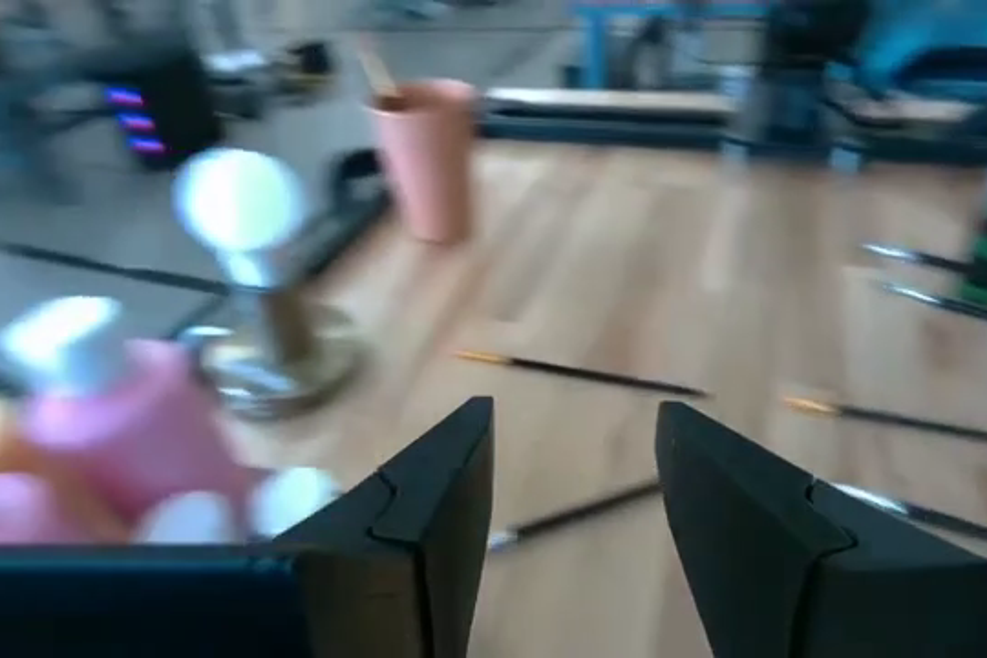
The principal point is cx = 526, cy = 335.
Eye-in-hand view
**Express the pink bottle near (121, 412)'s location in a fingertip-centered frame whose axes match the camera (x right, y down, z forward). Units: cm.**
(-14.1, 0.6, 8.1)

